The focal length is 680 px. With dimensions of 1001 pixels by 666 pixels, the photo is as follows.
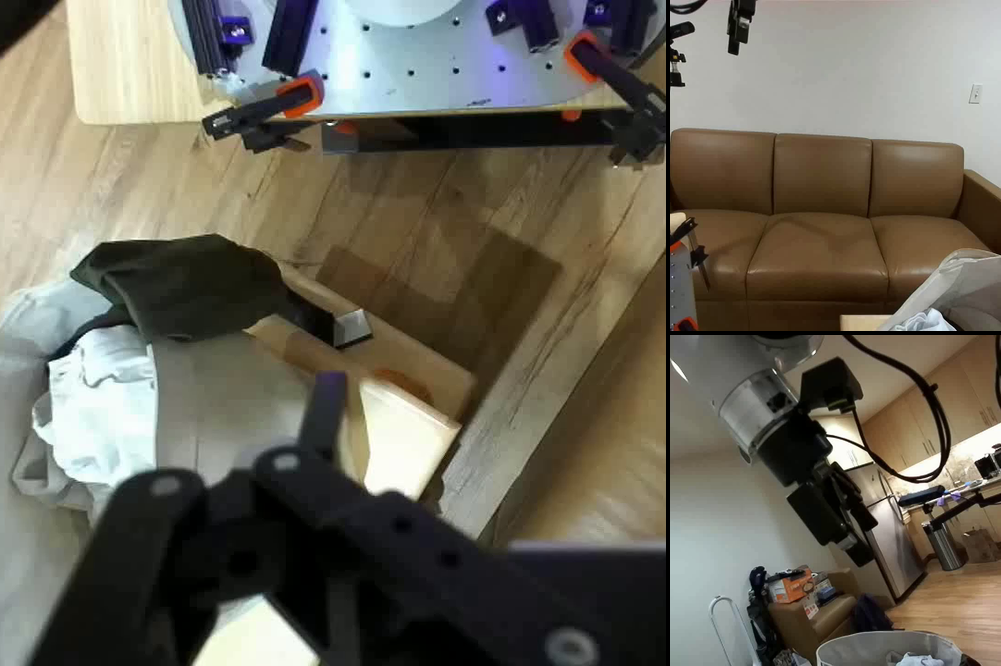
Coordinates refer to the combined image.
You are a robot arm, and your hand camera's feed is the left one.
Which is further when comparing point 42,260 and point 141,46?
point 42,260

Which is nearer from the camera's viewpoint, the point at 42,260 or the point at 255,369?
the point at 255,369

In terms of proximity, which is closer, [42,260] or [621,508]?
[621,508]

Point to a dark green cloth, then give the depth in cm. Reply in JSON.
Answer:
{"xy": [182, 282], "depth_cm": 78.1}

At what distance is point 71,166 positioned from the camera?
1626mm

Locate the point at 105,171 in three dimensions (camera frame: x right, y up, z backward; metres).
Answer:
(-0.509, 0.365, -1.602)

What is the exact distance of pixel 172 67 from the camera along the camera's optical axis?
68.6 cm

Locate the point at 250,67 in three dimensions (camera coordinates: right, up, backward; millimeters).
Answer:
(-73, 240, -627)

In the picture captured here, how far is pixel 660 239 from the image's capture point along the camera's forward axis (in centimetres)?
128.2

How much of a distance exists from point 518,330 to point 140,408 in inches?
34.28

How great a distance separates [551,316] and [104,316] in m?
0.875

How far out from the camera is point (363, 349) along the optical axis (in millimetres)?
1332

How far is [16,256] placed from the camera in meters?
1.705

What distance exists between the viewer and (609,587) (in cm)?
8.6

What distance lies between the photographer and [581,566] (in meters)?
0.090

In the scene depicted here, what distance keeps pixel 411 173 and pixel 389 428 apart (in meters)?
0.621

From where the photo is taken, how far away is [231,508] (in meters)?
0.114

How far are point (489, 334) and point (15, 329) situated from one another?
35.55 inches

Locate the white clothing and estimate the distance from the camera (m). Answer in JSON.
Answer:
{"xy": [106, 403], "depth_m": 0.769}
